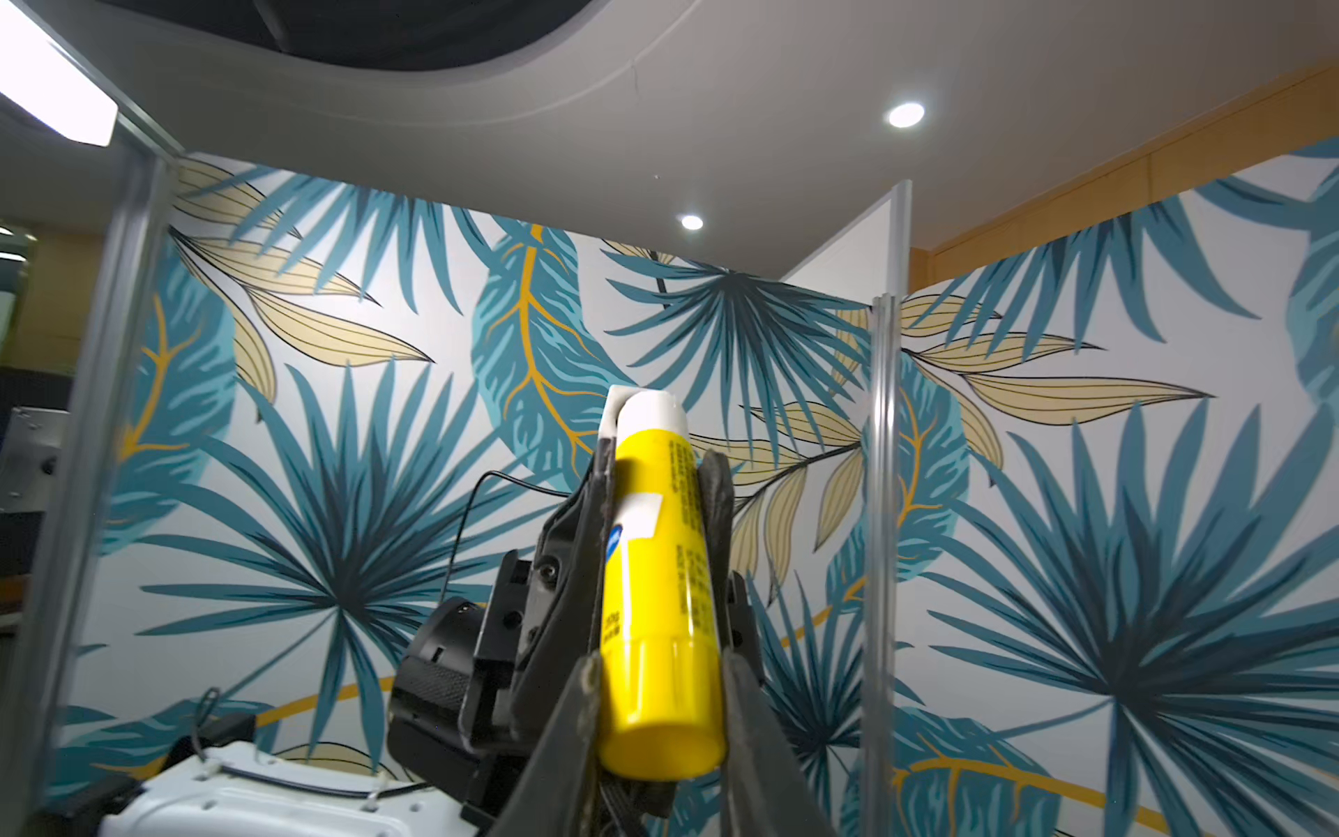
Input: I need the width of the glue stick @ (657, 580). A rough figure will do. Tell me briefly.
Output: The glue stick @ (657, 580) has a width of 2cm.
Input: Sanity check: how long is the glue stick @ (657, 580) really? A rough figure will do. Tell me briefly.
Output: Physically, the glue stick @ (657, 580) is about 9cm in length.
